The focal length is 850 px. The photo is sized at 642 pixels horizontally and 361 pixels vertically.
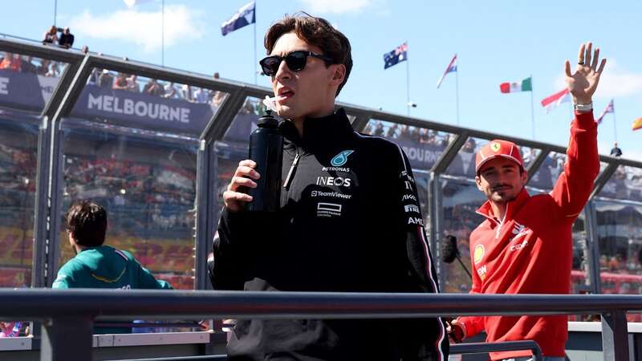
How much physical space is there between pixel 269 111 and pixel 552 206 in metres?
2.05

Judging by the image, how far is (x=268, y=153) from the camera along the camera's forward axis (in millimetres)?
2033

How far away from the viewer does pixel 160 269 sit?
8.80 m

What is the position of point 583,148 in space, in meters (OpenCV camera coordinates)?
(1.14, -0.14, 3.70)

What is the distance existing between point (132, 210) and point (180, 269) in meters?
0.83

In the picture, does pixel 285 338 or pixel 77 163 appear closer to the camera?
pixel 285 338

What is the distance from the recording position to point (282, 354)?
1955 mm

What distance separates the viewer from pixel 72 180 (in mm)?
8172

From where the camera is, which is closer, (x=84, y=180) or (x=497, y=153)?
(x=497, y=153)

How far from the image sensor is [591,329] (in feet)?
20.9

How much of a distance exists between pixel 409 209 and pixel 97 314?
3.24ft

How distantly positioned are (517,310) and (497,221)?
1901mm

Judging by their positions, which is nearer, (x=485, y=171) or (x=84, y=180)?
(x=485, y=171)

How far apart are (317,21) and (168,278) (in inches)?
269

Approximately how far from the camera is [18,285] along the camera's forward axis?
7879 millimetres

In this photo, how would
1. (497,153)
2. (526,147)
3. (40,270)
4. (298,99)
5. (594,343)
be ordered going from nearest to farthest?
(298,99) → (497,153) → (594,343) → (40,270) → (526,147)

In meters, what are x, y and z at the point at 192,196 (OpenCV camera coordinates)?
(-1.36, 0.17, 9.00)

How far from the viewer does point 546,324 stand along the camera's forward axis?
374cm

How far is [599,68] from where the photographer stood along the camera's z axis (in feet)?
12.1

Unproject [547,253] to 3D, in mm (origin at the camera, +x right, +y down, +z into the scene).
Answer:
(998, 320, 3742)

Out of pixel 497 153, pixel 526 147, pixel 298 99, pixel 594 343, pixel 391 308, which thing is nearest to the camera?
pixel 391 308

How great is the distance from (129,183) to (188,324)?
338 centimetres

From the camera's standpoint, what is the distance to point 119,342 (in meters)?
5.47
